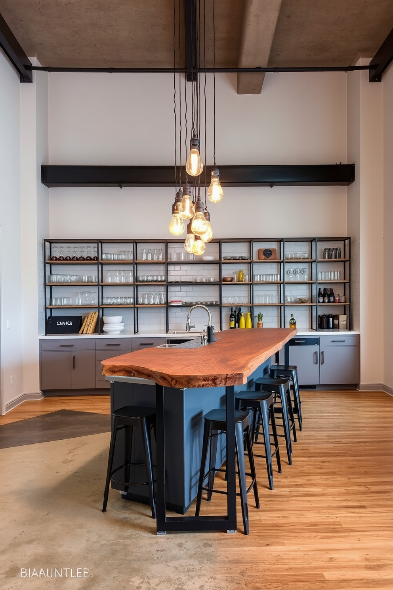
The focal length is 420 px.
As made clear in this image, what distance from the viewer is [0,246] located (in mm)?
5531

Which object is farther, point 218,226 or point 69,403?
point 218,226

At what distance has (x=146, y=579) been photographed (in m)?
2.18

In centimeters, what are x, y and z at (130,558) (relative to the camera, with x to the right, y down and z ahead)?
(-37, 150, 237)

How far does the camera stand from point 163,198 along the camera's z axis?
7082mm

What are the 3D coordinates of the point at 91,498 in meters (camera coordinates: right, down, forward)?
(-0.79, 1.52, 3.12)

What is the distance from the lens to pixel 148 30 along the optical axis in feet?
19.4

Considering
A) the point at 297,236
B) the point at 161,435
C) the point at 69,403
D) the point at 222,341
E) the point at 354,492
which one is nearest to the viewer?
the point at 161,435

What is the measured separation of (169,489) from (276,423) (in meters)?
2.36

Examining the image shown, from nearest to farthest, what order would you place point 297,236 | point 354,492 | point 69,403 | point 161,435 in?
point 161,435, point 354,492, point 69,403, point 297,236

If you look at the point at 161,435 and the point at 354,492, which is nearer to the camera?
the point at 161,435

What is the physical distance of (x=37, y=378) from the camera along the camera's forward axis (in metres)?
6.32

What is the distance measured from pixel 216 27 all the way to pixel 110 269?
395 cm

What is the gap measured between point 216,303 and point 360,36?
4500mm

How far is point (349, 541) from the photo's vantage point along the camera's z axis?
2.52 meters

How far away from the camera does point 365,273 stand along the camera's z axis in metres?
6.52

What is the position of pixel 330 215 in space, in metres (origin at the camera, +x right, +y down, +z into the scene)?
(2.29, -1.37, 7.11)

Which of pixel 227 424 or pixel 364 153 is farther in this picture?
pixel 364 153

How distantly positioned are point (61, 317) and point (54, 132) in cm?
314

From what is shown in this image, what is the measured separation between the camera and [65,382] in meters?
6.36

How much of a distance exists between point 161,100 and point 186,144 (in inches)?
55.4

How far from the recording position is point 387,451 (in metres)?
3.98

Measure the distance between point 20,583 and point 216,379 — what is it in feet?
4.84
